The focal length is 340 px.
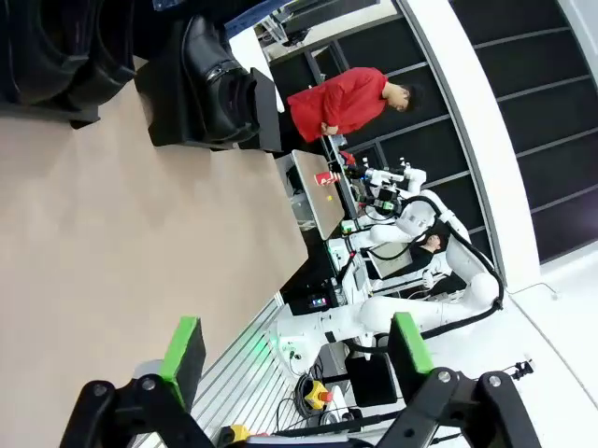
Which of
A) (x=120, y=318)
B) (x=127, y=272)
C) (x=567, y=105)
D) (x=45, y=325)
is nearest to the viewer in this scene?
(x=45, y=325)

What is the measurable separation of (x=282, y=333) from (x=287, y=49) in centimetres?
528.4

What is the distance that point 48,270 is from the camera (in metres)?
0.298

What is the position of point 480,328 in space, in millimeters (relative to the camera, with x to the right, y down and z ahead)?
(2384, 1294, 3867)

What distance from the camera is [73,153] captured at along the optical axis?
1.227 feet

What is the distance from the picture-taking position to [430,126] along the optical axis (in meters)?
4.624

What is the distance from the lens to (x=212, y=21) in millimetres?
573

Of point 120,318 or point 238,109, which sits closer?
point 120,318

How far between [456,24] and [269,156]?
15.325ft

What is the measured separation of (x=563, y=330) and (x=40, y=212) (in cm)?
428.9

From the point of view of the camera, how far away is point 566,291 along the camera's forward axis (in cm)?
345.4

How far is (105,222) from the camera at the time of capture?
405 mm

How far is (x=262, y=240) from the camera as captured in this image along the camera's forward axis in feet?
2.918

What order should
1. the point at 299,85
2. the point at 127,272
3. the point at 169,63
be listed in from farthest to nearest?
the point at 299,85
the point at 169,63
the point at 127,272

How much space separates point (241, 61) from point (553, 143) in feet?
16.041

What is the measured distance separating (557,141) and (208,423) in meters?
5.505

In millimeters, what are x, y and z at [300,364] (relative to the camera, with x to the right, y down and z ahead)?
(6, 447, 1061)

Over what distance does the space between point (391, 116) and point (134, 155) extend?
190.01 inches

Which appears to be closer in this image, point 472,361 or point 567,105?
point 472,361

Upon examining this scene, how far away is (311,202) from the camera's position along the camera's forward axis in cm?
212.2

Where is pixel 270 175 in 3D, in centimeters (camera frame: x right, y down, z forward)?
(-9.4, -18.3, 112.7)

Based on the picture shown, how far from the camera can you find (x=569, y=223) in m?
4.079

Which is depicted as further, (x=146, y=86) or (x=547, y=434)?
(x=547, y=434)
